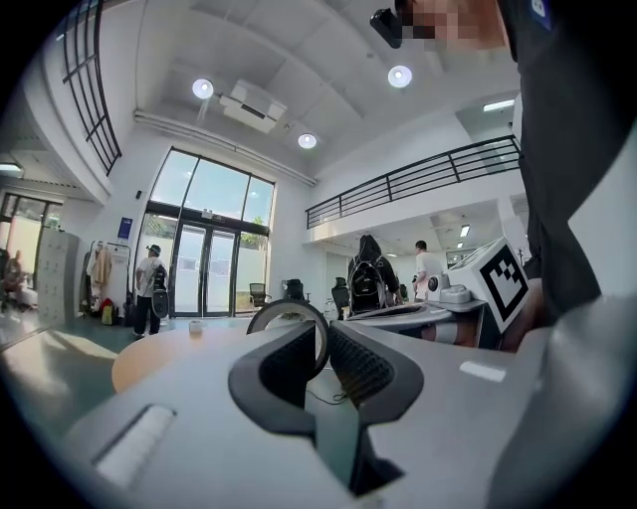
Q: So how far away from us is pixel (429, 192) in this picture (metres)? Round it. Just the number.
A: 2.46
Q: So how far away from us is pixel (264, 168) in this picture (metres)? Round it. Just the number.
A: 4.20
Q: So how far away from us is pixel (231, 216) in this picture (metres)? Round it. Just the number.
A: 3.76
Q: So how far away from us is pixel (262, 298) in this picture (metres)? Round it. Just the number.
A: 3.96
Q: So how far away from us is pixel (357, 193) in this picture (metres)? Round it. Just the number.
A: 3.69
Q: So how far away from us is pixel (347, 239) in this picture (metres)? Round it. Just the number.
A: 4.68
